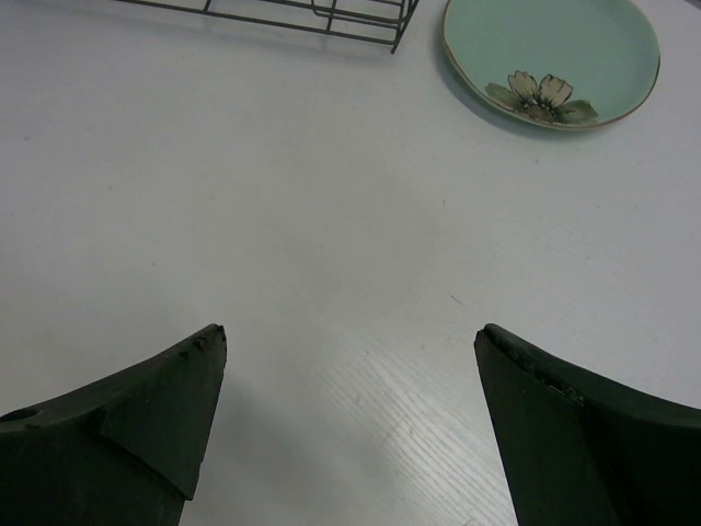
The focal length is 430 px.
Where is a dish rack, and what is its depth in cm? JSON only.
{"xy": [370, 21], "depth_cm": 40.1}
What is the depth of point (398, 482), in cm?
27.5
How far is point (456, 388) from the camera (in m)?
0.297
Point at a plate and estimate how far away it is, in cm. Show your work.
Pixel: (563, 65)
Opposite edges: (452, 64), (658, 64)
Size in the image = 658 − 452 = 206 px
Physical size ≈ 18.9 cm
Depth = focal length × physical size ÷ size in the image = 430 × 18.9 ÷ 206 = 39.5 cm
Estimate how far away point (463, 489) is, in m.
0.277
